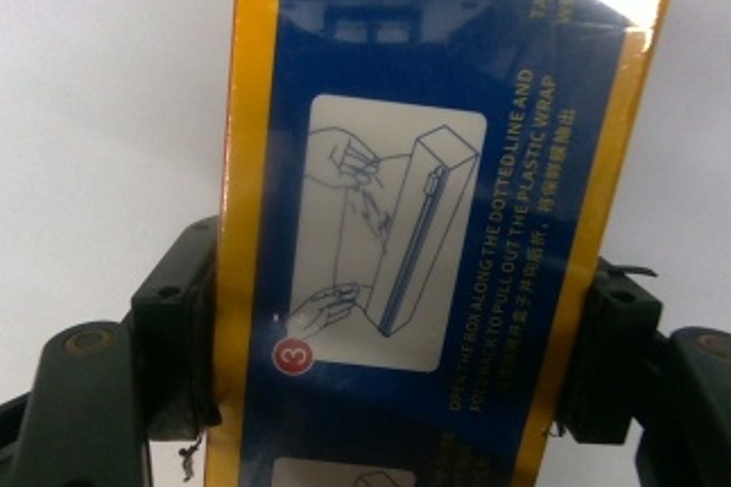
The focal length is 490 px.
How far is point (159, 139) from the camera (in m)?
0.12
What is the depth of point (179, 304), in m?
0.07
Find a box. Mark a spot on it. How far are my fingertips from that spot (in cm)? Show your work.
Where the fingertips would meet: pixel (359, 257), depth ≈ 11.2 cm
Box: pixel (431, 127), depth ≈ 6.6 cm
Forward = object depth - fingertip depth = 6.6 - 11.2 = -4.6 cm
Right of the fingertips ≈ 0.6 cm
Down from the fingertips ≈ -2.0 cm
Total distance = √(forward² + right² + down²) = √((-4.6)² + 0.6² + (-2.0)²) = 5.1 cm
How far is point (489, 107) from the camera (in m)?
0.07
